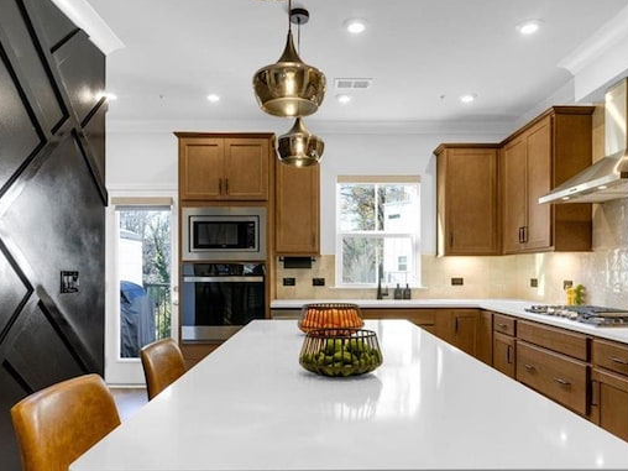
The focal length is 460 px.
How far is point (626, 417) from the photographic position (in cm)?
227

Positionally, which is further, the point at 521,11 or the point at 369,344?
the point at 521,11

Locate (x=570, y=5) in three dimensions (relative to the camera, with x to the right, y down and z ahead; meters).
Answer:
(1.53, -1.37, 2.70)

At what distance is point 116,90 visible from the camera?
4.18m

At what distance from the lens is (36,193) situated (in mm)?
2333

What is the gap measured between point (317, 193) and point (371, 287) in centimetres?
120

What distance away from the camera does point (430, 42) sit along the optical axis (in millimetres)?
3195

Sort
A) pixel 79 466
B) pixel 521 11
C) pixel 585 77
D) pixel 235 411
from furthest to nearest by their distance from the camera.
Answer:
pixel 585 77
pixel 521 11
pixel 235 411
pixel 79 466

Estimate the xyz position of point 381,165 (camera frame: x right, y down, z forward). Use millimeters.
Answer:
(750, -780, 5072)

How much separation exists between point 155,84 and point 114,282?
2238 mm

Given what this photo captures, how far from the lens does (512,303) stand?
4.33m

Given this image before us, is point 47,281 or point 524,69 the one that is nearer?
point 47,281

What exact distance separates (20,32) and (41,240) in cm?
101

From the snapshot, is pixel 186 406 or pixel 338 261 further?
pixel 338 261

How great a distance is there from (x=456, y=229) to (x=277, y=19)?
277 centimetres

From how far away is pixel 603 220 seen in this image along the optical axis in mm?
3442

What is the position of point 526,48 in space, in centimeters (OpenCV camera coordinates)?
(152, -134, 326)

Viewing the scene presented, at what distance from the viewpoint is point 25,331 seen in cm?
224

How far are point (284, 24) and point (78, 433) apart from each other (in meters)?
2.57

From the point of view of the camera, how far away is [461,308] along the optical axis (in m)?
4.33

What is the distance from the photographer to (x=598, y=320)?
8.55 feet

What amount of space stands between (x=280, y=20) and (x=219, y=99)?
1.58 meters

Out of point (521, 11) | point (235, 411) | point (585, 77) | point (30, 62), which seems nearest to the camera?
point (235, 411)
